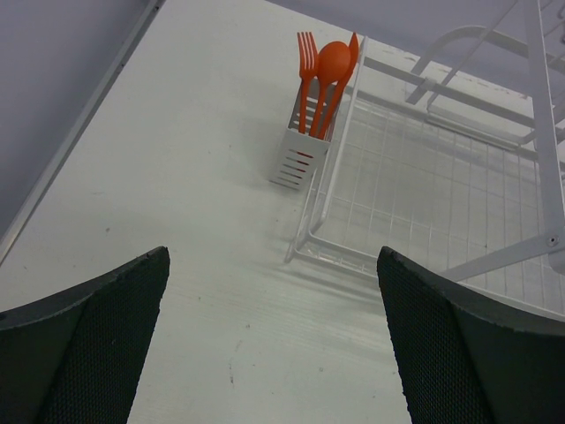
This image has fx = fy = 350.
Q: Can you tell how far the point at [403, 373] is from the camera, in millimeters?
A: about 116 mm
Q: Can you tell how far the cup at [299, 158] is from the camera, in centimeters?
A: about 38.4 cm
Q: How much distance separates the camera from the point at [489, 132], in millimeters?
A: about 525 mm
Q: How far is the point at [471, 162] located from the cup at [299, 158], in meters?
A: about 0.318 m
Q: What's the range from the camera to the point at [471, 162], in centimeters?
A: about 53.9 cm
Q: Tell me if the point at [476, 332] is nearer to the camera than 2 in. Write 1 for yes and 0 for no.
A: 0
